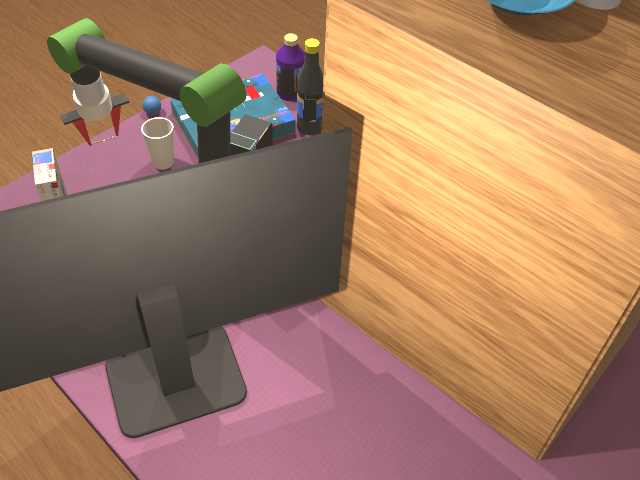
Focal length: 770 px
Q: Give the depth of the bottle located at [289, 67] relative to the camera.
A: 175 cm
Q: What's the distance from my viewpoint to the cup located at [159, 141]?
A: 159 cm
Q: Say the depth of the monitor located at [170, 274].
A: 112 cm
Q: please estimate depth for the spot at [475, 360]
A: 122 cm
